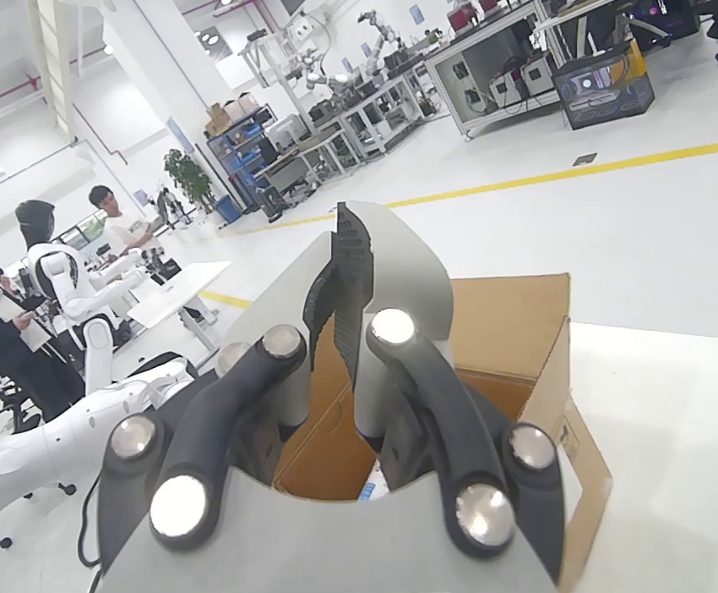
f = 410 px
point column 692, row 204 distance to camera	65.5 inches
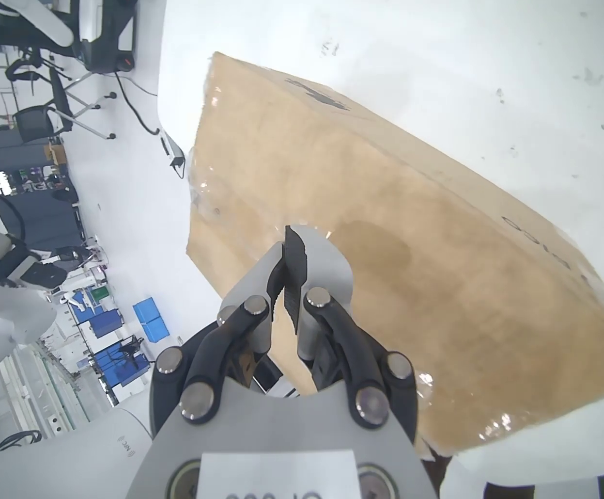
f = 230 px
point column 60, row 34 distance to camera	47.2 inches
